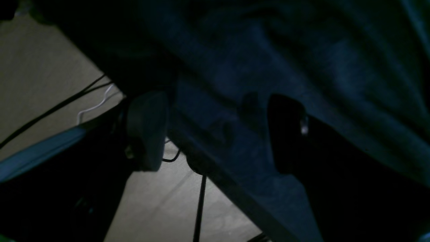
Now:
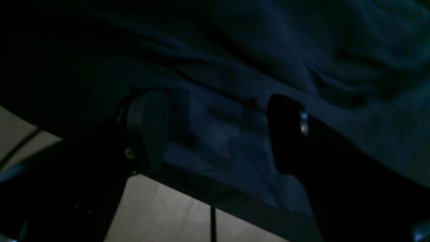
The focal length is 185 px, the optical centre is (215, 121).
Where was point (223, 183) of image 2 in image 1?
[284, 216]
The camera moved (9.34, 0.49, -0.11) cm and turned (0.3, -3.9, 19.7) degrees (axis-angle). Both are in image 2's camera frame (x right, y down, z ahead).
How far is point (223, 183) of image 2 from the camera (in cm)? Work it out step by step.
Match in image 1: (284, 216)
Lens distortion: small
Corrected for the turn = (284, 216) rotated by (-0.3, 3.9, -19.7) degrees = (328, 188)
Shift in x = 328 - 223 = 105 px
Pixels from centre = 328 - 215 = 113 px
Depth = (focal length * move right - pixels from centre * move ahead) / shift = (185 * 9.34 - 113 * (-0.11)) / 105 = (1727.9 - (-12.43)) / 105 = 1740.33 / 105 = 16.6 cm
